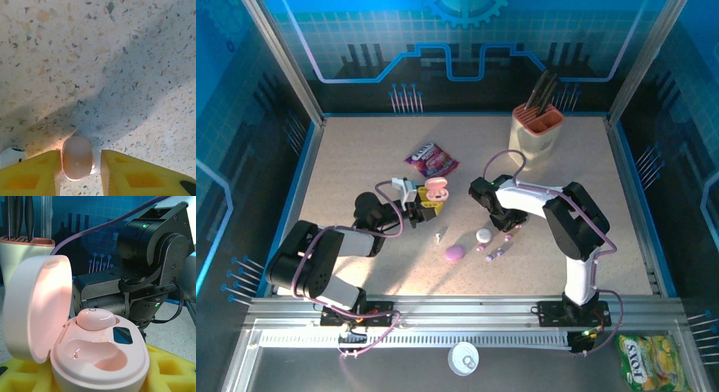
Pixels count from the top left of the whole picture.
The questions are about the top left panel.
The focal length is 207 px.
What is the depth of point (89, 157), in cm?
9.2
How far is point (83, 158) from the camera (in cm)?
9.0
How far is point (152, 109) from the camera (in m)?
0.119
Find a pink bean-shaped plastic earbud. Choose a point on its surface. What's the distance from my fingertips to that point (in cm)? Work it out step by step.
Where the fingertips would meet: at (80, 160), depth: about 9.3 cm
Pink bean-shaped plastic earbud: at (77, 158), depth: about 9.0 cm
Ahead = object depth - fingertip depth = 9.0 - 9.3 = -0.3 cm
Right of the fingertips: about -0.2 cm
Down from the fingertips: about -0.2 cm
Total distance = sqrt(ahead^2 + right^2 + down^2) = sqrt((-0.3)^2 + (-0.2)^2 + (-0.2)^2) = 0.4 cm
